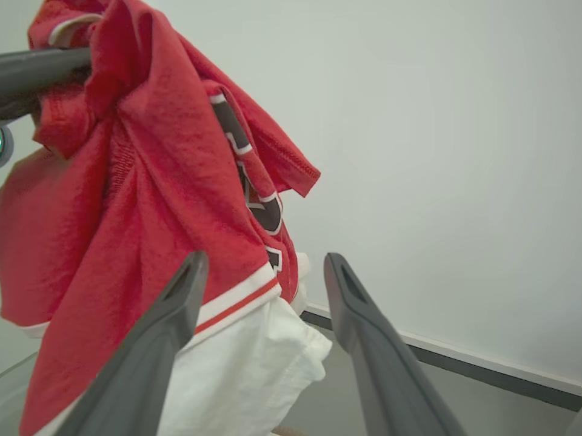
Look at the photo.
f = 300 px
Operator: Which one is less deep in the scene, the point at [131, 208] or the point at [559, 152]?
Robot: the point at [131, 208]
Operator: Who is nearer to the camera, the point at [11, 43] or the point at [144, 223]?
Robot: the point at [144, 223]
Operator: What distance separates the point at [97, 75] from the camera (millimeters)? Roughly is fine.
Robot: 128mm
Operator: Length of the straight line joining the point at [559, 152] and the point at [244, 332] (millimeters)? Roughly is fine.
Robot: 577mm
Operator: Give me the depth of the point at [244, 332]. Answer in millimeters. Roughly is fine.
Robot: 142mm
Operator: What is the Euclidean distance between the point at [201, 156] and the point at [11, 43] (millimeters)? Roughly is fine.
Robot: 764mm
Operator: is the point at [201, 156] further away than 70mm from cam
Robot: yes
